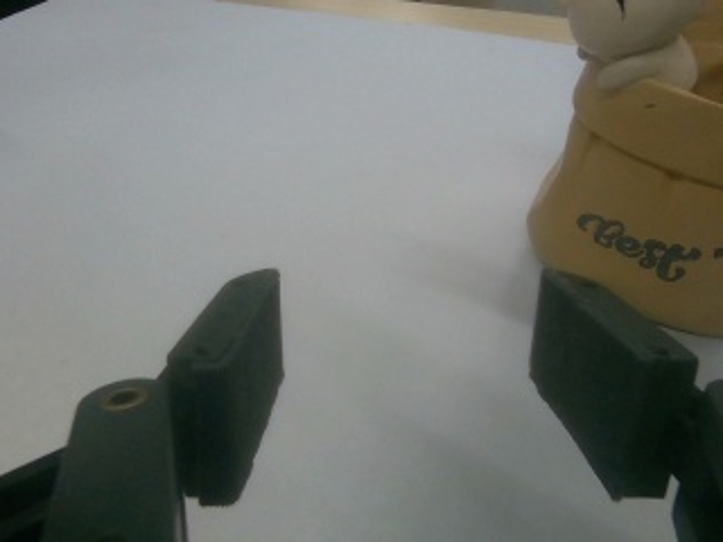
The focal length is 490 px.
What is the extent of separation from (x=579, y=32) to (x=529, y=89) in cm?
17.0

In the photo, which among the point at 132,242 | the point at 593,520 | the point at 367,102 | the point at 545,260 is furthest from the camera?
the point at 367,102

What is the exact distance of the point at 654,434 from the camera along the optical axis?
0.07 m

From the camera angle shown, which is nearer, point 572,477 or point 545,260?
point 572,477

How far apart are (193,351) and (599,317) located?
0.06 m

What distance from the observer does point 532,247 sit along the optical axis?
193 mm

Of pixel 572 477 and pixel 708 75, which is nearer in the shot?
pixel 572 477

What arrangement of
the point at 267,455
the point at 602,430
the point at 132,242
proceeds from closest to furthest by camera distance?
the point at 602,430 → the point at 267,455 → the point at 132,242

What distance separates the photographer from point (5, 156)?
0.29 metres

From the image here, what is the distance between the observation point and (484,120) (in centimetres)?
26.0

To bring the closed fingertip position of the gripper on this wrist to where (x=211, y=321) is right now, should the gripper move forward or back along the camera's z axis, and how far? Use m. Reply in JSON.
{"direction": "back", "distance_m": 0.034}

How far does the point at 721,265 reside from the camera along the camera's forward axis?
130mm

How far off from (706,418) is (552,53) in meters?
0.30

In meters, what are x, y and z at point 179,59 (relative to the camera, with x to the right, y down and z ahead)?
(-0.134, -0.156, 0.361)

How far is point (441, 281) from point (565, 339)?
0.326 ft

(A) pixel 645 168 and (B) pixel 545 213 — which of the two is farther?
(B) pixel 545 213

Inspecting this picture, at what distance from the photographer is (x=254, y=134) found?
27.6 centimetres

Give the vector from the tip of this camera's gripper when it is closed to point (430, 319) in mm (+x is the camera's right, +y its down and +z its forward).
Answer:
(15, 11, 62)

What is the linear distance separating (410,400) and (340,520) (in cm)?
4.0

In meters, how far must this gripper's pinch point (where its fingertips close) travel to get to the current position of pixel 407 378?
0.06

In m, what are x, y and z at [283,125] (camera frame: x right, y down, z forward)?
(-0.044, -0.083, 0.279)

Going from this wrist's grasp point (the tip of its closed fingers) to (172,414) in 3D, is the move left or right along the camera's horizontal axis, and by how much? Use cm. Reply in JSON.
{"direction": "left", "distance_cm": 3.5}

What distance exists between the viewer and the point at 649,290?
0.15 metres

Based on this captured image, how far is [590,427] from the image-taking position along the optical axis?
0.08 meters

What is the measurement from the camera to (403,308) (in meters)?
0.18

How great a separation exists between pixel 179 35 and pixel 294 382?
350mm

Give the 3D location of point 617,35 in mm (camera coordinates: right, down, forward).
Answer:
(60, -55, 113)
